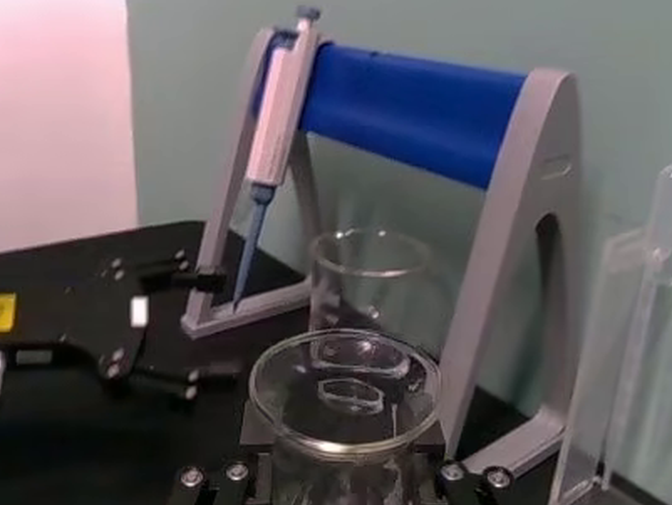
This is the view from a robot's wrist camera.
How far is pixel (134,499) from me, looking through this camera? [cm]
The camera is 41.7cm from pixel (134,499).
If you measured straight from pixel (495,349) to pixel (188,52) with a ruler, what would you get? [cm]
Estimated: 57.3cm.
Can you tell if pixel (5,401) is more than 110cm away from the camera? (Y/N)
N
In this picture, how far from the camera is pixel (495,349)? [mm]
It's 547mm away.
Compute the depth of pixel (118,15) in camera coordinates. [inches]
38.9in, roughly.
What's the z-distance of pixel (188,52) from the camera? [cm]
Depth: 86.5cm.
